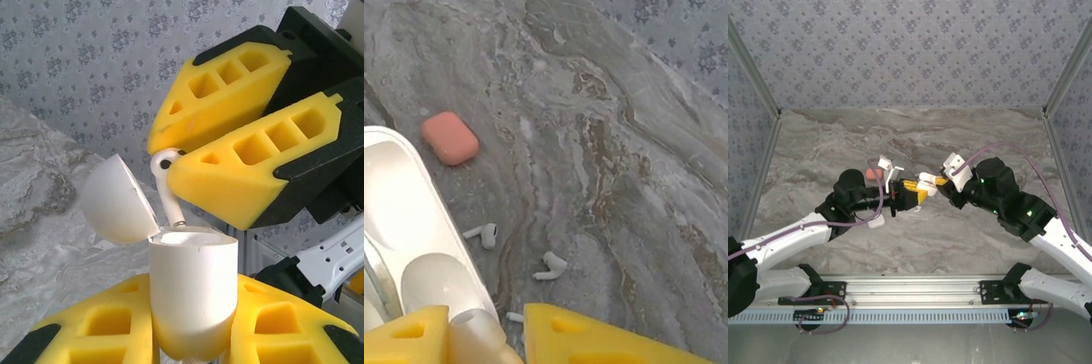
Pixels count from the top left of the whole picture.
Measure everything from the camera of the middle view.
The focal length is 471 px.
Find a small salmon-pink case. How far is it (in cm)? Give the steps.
Position in the image: (451, 137)
Edge pixels: (434, 116), (466, 160)
Apparent size = √((466 - 434)² + (160 - 116)²) = 54 px
Real size ≈ 5.7 cm
Depth = focal length × real size / apparent size = 471 × 5.7 / 54 = 49.7 cm
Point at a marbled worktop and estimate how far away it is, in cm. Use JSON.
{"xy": [638, 173], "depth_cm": 51.3}
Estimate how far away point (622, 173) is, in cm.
50.9
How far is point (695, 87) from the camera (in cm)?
62.6
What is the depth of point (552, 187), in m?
0.481
